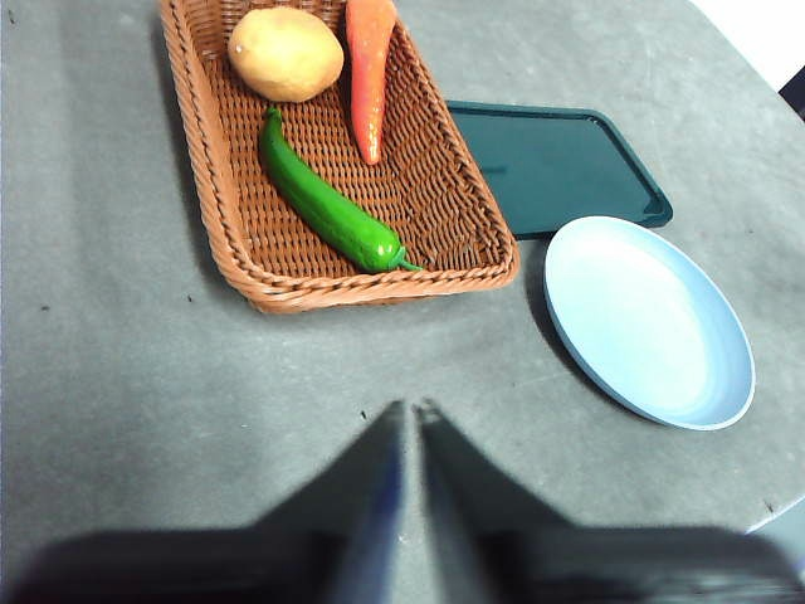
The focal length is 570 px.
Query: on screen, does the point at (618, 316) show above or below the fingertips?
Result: above
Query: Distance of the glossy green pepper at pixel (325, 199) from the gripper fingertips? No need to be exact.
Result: around 265 mm
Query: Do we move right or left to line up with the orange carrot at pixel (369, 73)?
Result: left
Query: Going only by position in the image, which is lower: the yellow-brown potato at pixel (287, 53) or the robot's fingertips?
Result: the robot's fingertips
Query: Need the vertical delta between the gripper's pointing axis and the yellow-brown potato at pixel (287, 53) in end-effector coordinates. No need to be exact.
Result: up: 94 mm
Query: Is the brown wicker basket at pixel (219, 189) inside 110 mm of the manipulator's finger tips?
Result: no
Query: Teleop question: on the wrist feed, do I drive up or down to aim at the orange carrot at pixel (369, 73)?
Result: up
